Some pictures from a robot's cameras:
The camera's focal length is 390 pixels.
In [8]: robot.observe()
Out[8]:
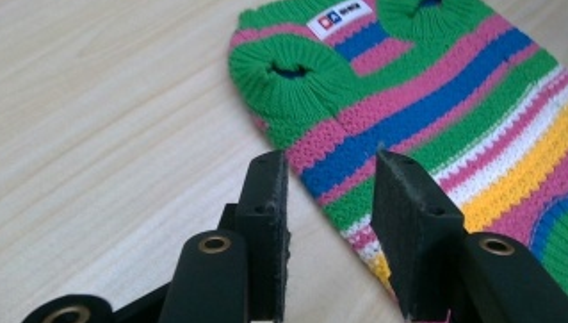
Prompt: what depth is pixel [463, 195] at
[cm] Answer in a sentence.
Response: It's roughly 17.2 cm from the lens.

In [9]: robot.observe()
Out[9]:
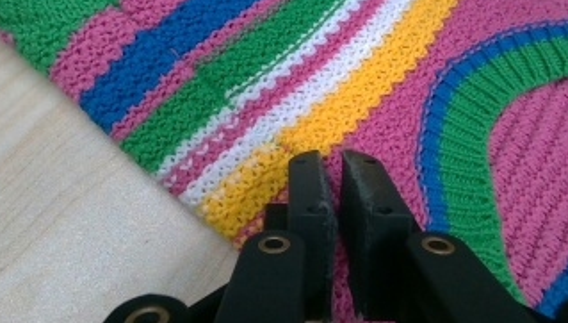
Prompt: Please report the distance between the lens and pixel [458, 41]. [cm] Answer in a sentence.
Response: It's roughly 11.9 cm from the lens.

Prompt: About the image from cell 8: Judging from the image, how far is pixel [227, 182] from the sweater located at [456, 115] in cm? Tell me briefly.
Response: Approximately 11.8 cm.

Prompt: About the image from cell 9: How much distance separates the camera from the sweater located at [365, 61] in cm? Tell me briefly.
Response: Estimated at 11.3 cm.

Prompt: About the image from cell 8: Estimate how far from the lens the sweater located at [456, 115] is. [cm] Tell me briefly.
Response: About 19.1 cm.

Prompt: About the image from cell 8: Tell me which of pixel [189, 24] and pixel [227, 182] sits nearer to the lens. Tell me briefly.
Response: Pixel [227, 182], I think.

